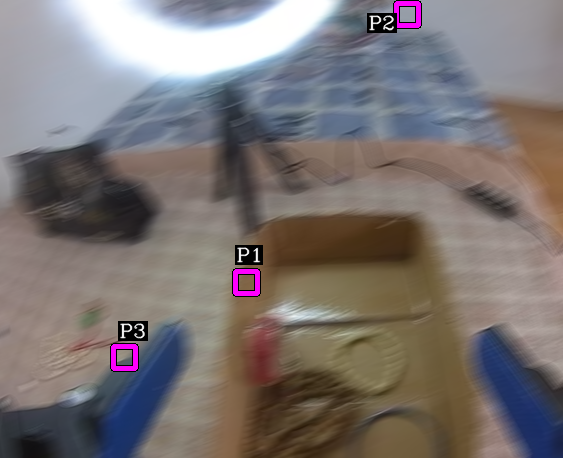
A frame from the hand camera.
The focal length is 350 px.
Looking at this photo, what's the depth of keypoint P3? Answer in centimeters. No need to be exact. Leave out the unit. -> 32
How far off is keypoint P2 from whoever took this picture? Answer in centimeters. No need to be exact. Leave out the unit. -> 126
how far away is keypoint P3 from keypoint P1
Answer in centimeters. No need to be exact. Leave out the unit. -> 16
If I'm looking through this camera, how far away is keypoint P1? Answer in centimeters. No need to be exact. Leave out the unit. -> 32
